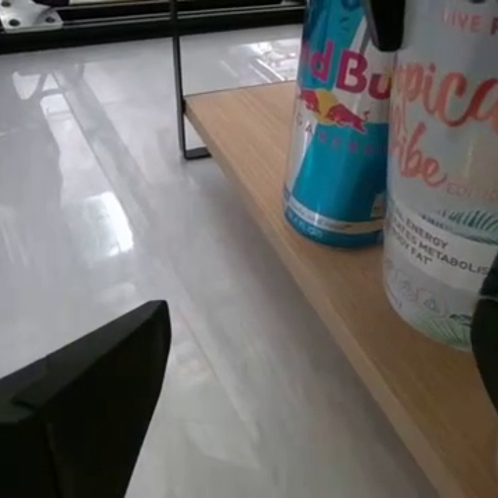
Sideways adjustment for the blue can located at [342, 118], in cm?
right by 1.0 centimeters
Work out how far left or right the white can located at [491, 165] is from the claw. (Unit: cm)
right by 3.1 centimeters
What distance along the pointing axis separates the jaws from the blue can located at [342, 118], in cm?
roughly 6.4 centimeters
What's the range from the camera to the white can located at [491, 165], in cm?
roughly 8.6 centimeters
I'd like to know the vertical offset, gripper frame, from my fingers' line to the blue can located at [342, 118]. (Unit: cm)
up by 4.3 centimeters
